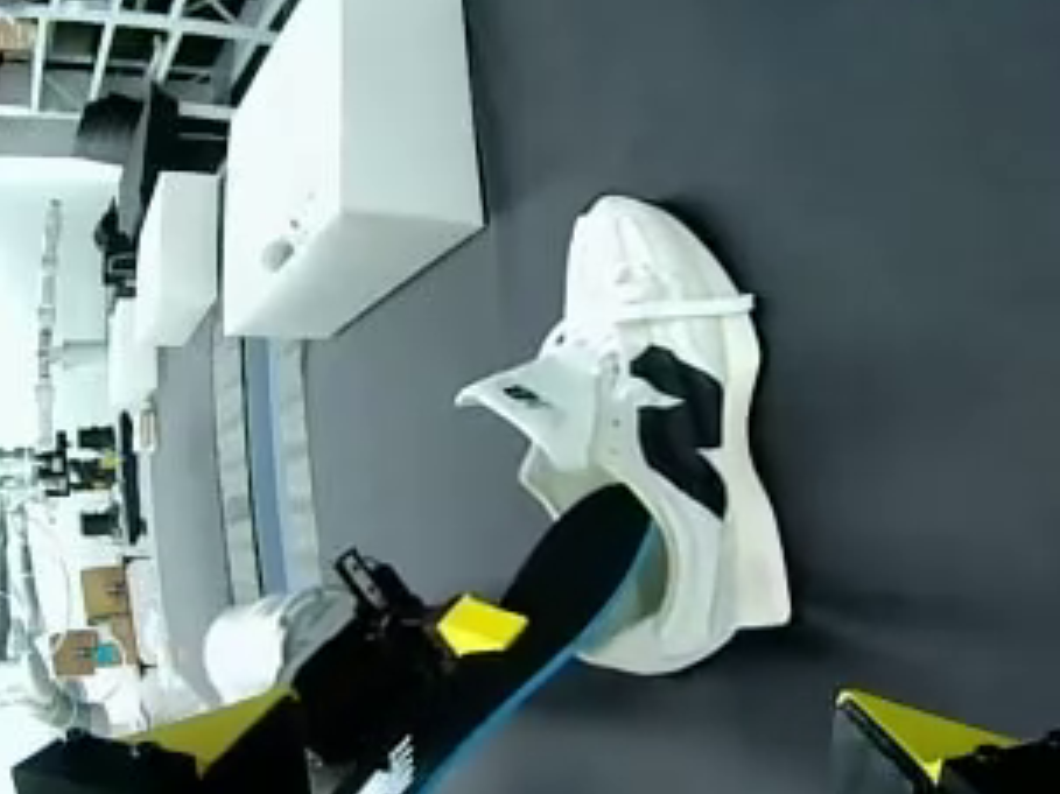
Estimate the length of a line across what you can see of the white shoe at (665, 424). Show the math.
True span ≈ 14.3 cm
Endpoints: (529, 492), (755, 381)
Span in pixels = √((755 − 529)² + (492 − 381)²) = 252 px
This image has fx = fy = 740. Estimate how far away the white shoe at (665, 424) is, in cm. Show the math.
Distance = focal length × true span / span in pixels = 740 × 14.3 / 252 = 42.0 cm
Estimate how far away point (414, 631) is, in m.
0.378
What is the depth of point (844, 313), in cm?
37.5
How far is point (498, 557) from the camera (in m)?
0.636
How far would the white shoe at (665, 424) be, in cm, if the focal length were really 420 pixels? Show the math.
Distance = focal length × true span / span in pixels = 420 × 14.3 / 252 = 23.8 cm
